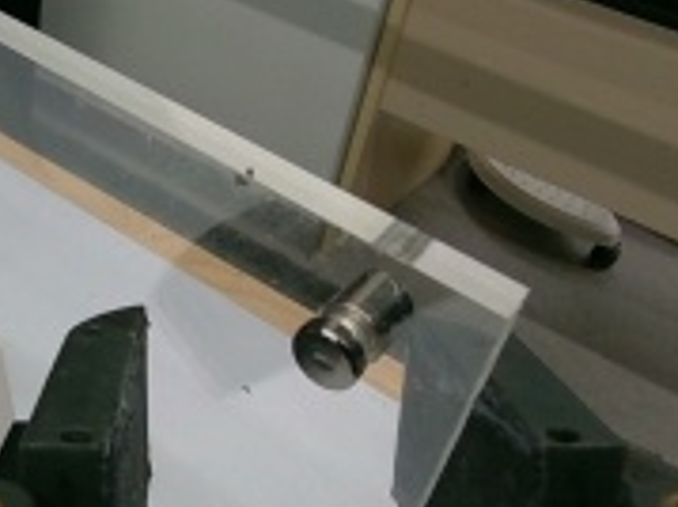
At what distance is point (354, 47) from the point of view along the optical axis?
57.11 inches

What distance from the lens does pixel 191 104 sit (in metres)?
1.64

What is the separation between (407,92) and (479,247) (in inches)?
18.61

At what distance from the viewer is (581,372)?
1.55 meters

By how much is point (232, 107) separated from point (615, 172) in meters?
0.69

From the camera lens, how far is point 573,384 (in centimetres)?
151.5

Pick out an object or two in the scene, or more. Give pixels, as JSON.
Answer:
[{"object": "metal standoff", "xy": [350, 331]}]

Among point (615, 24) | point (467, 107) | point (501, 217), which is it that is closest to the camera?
point (615, 24)

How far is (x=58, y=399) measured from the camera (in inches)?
3.12

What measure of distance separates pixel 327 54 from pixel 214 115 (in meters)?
0.28

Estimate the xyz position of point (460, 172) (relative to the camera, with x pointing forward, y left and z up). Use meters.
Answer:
(2.093, -0.285, 0.194)

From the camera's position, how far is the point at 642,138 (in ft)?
4.34

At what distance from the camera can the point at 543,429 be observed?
0.08 meters

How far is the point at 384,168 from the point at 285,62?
0.31 meters

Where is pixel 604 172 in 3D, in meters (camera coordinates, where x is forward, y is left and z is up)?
(1.366, -0.403, 0.123)

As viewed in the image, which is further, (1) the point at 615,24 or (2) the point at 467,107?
(2) the point at 467,107

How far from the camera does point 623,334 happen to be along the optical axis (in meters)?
1.68

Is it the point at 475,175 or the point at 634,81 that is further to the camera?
the point at 475,175
